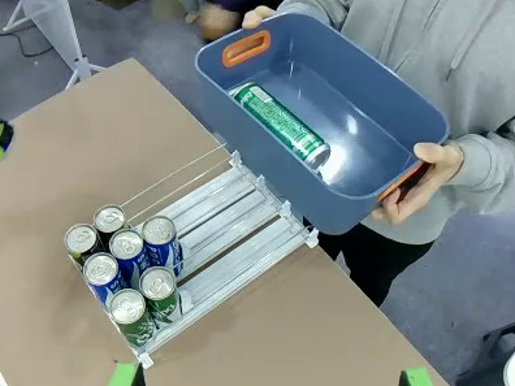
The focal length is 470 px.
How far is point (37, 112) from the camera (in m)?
0.969
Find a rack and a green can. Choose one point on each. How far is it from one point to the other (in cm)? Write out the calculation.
Rack: pixel (236, 228), depth ≈ 85.3 cm
Green can: pixel (129, 313), depth ≈ 62.1 cm
Gap across the image ≈ 18.4 cm
Depth gap = 85.3 - 62.1 = 23.2 cm
Straight-line distance = sqrt(gap across the image^2 + depth gap^2) = sqrt(18.4^2 + 23.2^2) = 29.6 cm
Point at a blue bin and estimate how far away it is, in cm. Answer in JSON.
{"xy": [372, 118], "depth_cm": 67.3}
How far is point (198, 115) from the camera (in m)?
2.123
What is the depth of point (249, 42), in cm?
64.1
